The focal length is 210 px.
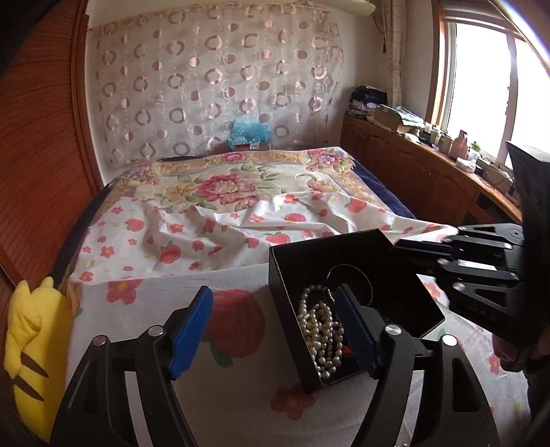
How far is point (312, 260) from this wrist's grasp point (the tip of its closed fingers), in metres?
0.085

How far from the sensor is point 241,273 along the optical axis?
0.237 metres

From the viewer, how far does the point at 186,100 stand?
4.642 ft

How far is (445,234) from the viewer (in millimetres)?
314

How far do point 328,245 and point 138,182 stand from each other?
105.3 centimetres

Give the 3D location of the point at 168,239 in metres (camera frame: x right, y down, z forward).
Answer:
(-0.328, 0.017, 0.597)

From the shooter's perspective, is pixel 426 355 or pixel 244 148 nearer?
pixel 426 355

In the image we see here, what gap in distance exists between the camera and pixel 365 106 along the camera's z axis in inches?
64.37

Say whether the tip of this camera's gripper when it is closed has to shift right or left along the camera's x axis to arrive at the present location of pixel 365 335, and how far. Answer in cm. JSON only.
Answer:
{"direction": "right", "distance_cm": 3.4}

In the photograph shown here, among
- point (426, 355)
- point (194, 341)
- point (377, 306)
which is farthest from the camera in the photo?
point (377, 306)

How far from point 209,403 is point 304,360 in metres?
0.089

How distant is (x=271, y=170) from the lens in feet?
3.572

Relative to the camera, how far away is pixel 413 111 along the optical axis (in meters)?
1.423

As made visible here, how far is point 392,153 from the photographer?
141.0cm

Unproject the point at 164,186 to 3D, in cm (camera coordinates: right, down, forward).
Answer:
(-54.0, -23.1, 92.1)

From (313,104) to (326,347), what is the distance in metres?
2.057

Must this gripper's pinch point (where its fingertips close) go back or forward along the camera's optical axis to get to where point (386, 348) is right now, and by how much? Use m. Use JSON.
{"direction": "back", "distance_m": 0.071}

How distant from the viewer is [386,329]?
6.6 cm

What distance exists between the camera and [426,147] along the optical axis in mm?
1150

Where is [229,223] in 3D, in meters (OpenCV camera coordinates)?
(-0.153, -0.035, 0.708)

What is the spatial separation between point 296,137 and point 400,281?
6.475ft

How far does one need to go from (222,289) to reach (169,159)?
121.0 cm

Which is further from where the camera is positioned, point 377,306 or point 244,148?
point 244,148

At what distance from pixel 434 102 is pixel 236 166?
5.756ft

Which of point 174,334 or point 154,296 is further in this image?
point 154,296

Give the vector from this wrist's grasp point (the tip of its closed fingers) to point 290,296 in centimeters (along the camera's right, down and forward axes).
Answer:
(1.7, 2.9, 7.8)

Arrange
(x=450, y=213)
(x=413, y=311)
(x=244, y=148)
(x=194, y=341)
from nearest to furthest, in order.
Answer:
(x=194, y=341), (x=413, y=311), (x=450, y=213), (x=244, y=148)
